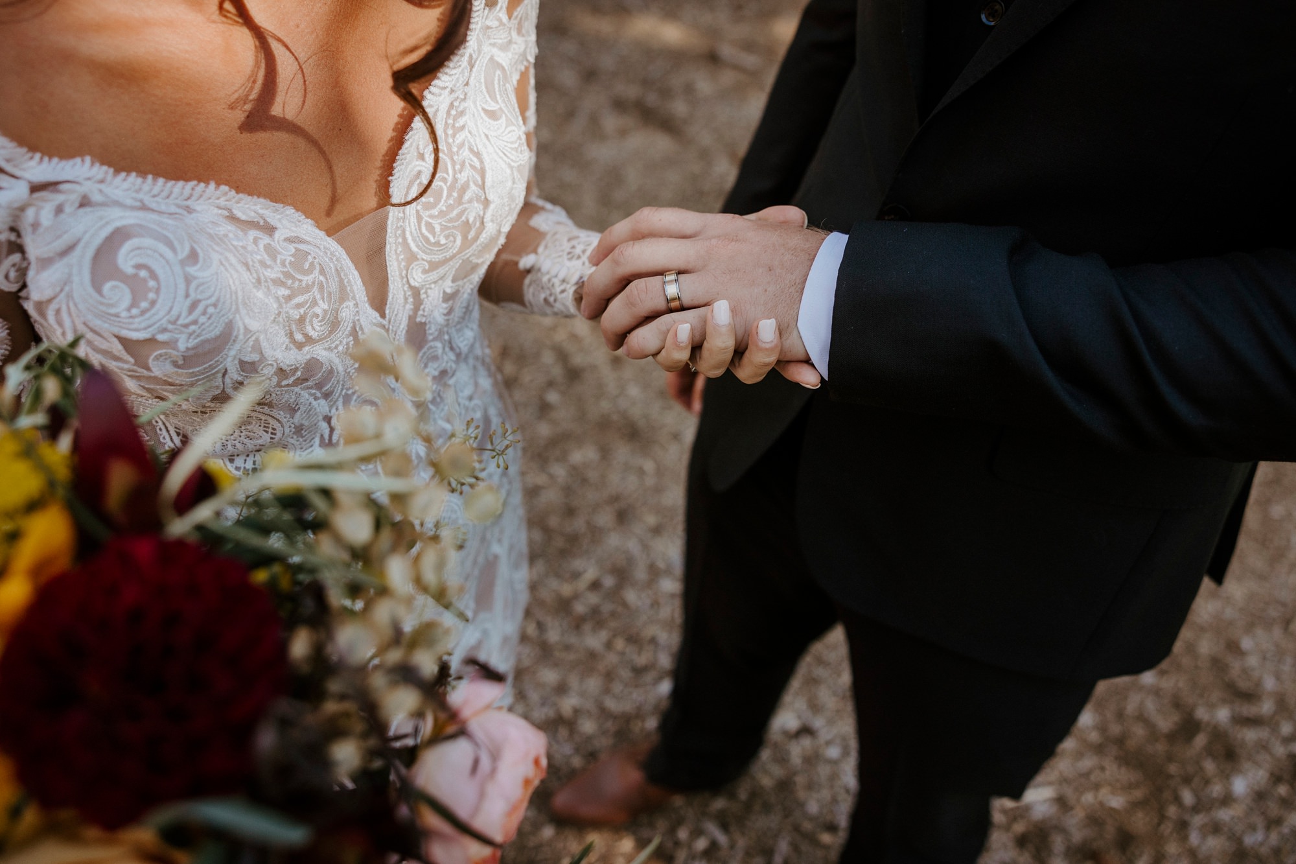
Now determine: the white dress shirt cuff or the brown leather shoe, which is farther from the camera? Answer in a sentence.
The brown leather shoe is the more distant one.
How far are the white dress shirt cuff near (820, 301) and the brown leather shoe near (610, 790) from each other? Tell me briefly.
745mm or so.
